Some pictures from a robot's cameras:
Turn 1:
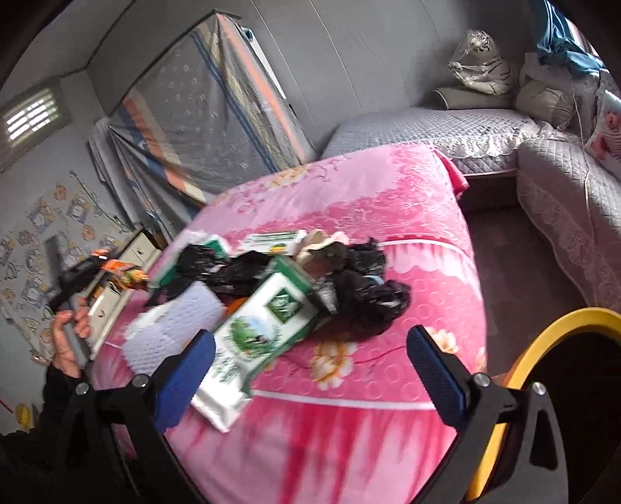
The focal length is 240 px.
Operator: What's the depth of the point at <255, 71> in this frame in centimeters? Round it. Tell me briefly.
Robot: Estimated at 106 cm.
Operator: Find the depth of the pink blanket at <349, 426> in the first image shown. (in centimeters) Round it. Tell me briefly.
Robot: Roughly 14 cm from the viewpoint.
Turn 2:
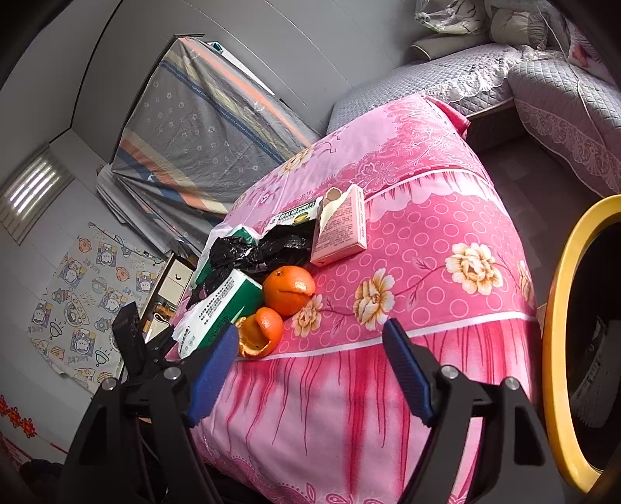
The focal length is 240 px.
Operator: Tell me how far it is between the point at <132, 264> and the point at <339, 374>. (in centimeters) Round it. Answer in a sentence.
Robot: I get 272 cm.
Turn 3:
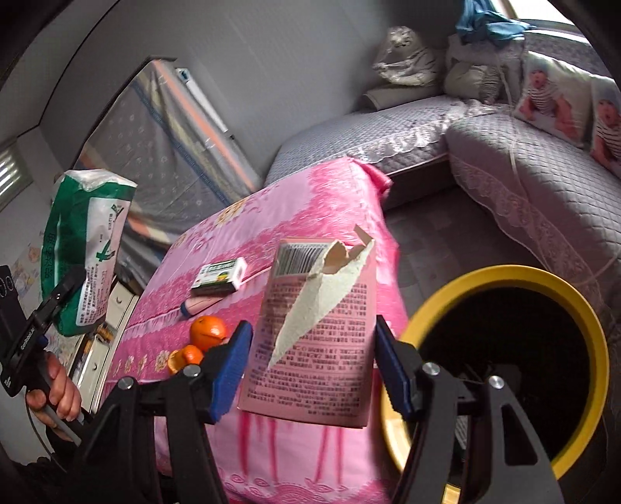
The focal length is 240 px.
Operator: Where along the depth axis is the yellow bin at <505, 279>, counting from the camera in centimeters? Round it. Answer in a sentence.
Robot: The depth is 21 cm.
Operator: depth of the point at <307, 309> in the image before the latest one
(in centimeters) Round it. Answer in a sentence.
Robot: The depth is 25 cm.
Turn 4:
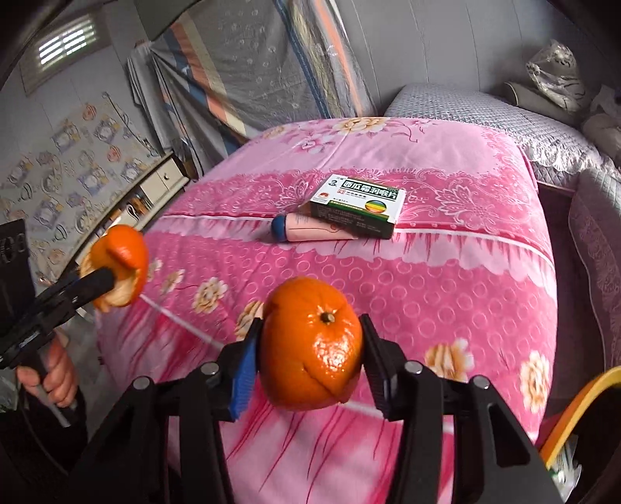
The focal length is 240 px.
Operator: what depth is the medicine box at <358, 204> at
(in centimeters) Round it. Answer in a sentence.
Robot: It's about 24 cm away.
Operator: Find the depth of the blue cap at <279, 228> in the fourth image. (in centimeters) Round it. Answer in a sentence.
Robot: It's about 27 cm away.
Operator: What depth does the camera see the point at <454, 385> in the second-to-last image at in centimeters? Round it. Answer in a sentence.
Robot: It's roughly 6 cm from the lens.
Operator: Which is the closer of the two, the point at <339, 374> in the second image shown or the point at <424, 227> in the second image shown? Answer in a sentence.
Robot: It's the point at <339, 374> in the second image shown.
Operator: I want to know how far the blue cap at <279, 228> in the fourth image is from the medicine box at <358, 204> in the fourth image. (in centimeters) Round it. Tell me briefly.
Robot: ~9 cm
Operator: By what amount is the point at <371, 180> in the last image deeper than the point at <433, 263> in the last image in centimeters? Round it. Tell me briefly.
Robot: 11 cm.
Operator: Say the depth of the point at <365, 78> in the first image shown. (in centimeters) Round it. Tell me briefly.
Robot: 131 cm.
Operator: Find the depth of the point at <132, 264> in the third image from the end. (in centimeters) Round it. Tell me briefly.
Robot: 206 cm from the camera.
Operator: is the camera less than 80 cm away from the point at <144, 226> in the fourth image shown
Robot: No
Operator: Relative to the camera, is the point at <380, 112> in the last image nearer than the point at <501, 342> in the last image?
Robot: No
